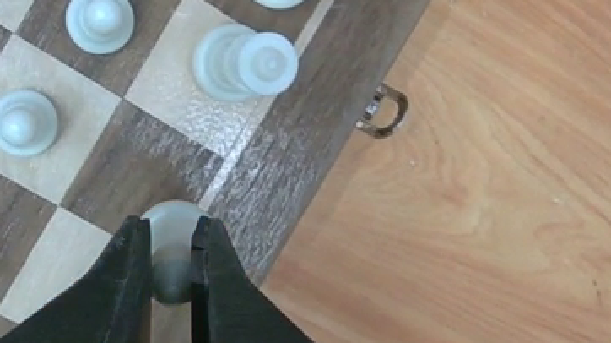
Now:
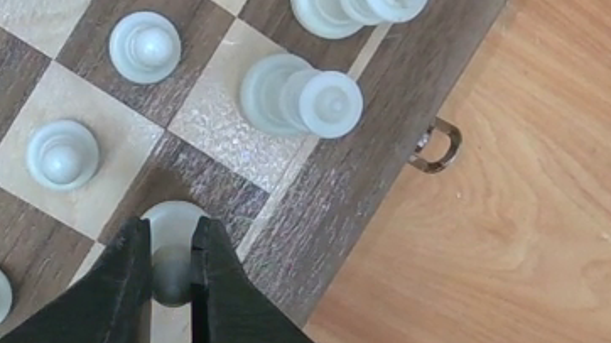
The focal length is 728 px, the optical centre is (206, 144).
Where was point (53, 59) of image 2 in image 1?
[13, 33]
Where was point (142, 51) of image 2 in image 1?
[93, 21]
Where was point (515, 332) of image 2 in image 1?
[471, 294]
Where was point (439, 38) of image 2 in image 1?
[383, 7]
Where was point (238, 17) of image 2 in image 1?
out of view
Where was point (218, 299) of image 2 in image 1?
on the gripper
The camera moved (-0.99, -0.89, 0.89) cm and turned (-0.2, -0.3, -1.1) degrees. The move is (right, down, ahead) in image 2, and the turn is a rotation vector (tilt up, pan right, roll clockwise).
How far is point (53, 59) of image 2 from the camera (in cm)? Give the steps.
Match in image 1: (13, 33)
Lens distortion: small
Corrected for the turn = (13, 33) rotated by (0.2, 0.3, 1.1) degrees = (19, 27)
Disparity in x = 19 - 53 = -34 px
Pixels from centre = 19 - 206 = -187 px
Depth = (focal length * move right - pixels from centre * move ahead) / disparity = (728 * (-0.99) - (-187) * 0.89) / (-34) = (-720.72 - (-166.43)) / (-34) = -554.29 / (-34) = 16.3 cm
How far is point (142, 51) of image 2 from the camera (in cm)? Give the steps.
Match in image 1: (93, 21)
Lens distortion: small
Corrected for the turn = (93, 21) rotated by (0.2, 0.3, 1.1) degrees = (99, 16)
Disparity in x = 99 - 142 = -43 px
Pixels from centre = 99 - 206 = -107 px
Depth = (focal length * move right - pixels from centre * move ahead) / disparity = (728 * (-0.99) - (-107) * 0.89) / (-43) = (-720.72 - (-95.23)) / (-43) = -625.49 / (-43) = 14.5 cm
